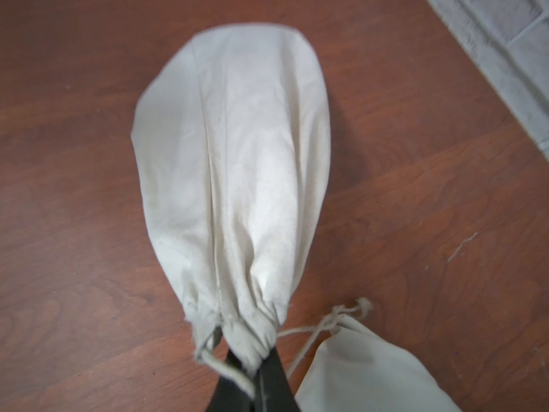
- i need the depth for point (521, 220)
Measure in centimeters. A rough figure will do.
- ~29 centimeters
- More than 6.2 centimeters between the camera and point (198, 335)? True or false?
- true
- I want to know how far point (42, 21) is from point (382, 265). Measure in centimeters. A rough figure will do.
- ~48 centimeters
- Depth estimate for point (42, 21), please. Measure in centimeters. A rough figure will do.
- ~26 centimeters
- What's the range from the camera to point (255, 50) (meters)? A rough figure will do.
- ~0.20 meters
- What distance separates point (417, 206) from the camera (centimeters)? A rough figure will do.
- ~28 centimeters
